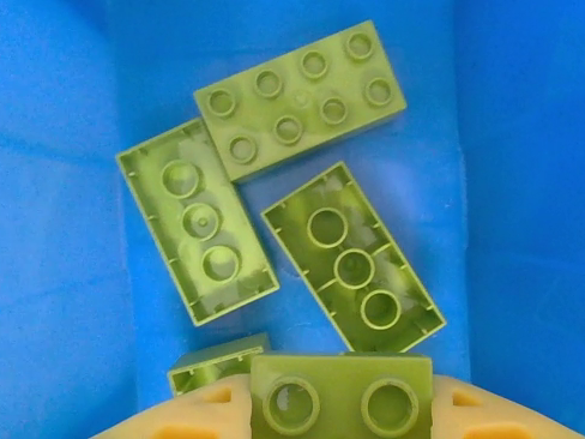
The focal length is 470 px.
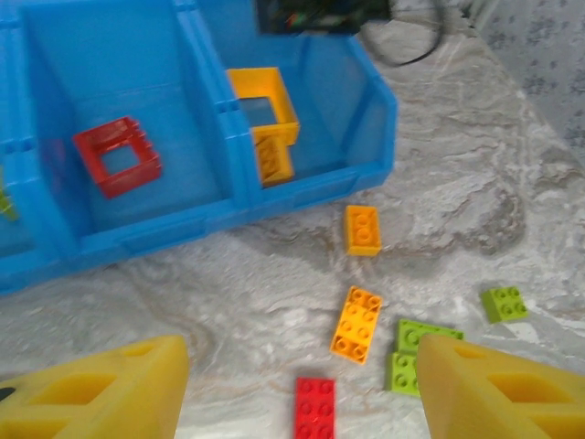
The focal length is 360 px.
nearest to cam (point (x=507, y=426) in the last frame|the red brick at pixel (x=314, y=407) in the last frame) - point (x=507, y=426) in the last frame
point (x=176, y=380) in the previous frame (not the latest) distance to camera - 6 inches
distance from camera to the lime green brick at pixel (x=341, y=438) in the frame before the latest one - 3 inches
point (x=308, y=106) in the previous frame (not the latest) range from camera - 6 inches
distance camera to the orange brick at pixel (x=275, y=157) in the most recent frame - 15 inches
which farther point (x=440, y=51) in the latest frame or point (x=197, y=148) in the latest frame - point (x=440, y=51) in the latest frame
